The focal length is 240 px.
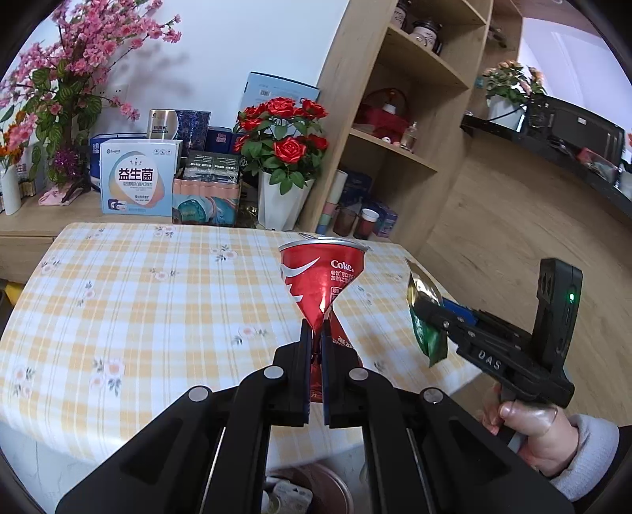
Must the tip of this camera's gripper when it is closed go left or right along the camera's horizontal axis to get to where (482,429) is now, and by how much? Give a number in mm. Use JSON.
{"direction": "right", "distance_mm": 46}

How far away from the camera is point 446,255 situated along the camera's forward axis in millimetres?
893

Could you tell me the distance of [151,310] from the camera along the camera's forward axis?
355 mm

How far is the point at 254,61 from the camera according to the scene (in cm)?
66.9

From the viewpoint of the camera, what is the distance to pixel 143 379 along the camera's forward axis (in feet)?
0.83

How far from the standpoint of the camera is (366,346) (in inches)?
17.77

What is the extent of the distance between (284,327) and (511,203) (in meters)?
0.83

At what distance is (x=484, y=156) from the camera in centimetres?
70.3

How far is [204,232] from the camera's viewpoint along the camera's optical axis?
60.5 centimetres

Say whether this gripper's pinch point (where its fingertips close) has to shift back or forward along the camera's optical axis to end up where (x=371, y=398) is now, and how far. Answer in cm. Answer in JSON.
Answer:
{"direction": "back", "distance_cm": 6.8}

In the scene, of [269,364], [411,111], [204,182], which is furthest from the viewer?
[411,111]

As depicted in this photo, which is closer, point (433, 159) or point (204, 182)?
point (204, 182)

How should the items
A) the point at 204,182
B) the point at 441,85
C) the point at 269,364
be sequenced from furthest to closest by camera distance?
the point at 441,85 > the point at 204,182 > the point at 269,364

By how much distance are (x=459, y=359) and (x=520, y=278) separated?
0.39 metres

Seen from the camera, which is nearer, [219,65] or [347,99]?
[347,99]

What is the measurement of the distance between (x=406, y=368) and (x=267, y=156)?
0.61 meters

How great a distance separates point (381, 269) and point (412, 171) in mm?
478

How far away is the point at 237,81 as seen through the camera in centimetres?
70.3

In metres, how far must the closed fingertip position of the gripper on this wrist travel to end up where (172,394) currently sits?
0.28

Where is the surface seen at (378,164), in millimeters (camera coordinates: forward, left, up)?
(1074, -308, 473)

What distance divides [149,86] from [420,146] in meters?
1.12

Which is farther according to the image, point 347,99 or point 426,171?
point 426,171

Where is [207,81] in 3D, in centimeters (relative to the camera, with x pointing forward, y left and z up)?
(66.2, 40.5, 68.4)

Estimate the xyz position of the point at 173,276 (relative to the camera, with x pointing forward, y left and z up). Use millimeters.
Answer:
(439, 290, -29)

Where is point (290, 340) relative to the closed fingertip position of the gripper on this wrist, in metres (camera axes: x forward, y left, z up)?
(0.283, 0.041, -0.103)

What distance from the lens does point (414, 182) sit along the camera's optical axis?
904 mm

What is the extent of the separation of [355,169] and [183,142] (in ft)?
2.45
